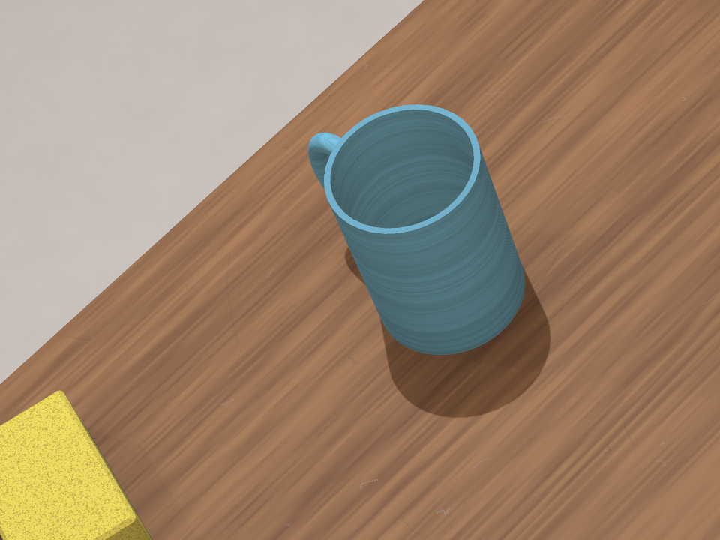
1. At what distance from the camera does the point at (75, 488) appear?
A: 1.18 m
B: 0.55 m
A
2. For this image, is the mug located at (438, 259) less than 0.55 m away from the camera?
A: No
B: Yes
A
3. how far away is the point at (311, 8) from the camera in this shot
A: 2.48 m
B: 1.19 m
A
4. Depth to the point at (164, 187), please.
A: 2.40 m
B: 1.57 m
A
5. Give me the direct distance from the mug located at (438, 259) to the point at (508, 292).
A: 0.22 m
B: 0.10 m
C: 0.14 m
D: 0.06 m
D
